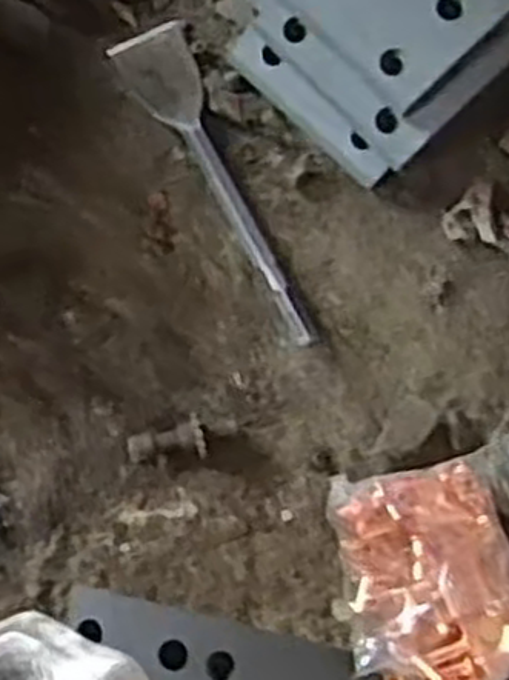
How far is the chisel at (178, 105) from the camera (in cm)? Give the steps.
Endpoints: (162, 24), (301, 346)
Physical span ≈ 22.2 cm
Span in the image = √((301 - 162)² + (346 - 24)²) = 351 px
Focal length ≈ 1120 px
Distance from the camera = focal length · physical span / span in the image = 1120 · 22.2 / 351 = 70.8 cm
